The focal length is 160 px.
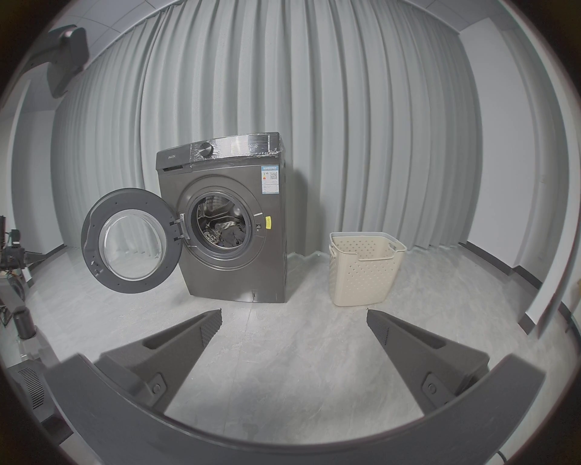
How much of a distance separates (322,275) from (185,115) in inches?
63.54

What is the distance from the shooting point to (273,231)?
2.197ft

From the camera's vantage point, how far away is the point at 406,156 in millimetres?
1009

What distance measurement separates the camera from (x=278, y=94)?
0.85 metres

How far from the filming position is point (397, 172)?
3.541 ft

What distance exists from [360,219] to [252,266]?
3.104ft

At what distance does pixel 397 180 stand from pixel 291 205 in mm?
902

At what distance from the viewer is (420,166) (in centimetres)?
103.5

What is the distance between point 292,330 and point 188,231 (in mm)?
689

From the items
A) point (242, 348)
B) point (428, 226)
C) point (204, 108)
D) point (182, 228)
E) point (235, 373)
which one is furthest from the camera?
point (428, 226)

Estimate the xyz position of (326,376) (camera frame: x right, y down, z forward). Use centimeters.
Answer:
(13.3, 54.4, 45.8)

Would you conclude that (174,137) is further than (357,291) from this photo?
Yes

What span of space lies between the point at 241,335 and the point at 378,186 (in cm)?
134.4

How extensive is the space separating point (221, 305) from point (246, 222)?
20.74 inches

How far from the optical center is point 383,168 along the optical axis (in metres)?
1.06

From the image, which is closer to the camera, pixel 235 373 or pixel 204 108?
pixel 235 373

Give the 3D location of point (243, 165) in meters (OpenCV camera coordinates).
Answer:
(-0.185, -0.261, 0.568)

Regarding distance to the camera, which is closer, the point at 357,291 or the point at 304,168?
the point at 357,291

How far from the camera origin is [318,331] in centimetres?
66.0

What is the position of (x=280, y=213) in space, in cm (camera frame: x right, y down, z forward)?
(-4.2, -7.7, 64.0)

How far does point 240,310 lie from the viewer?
2.567 feet

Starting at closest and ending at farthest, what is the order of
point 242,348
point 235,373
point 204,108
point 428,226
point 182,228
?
point 235,373, point 242,348, point 182,228, point 204,108, point 428,226

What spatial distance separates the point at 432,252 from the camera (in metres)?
1.30
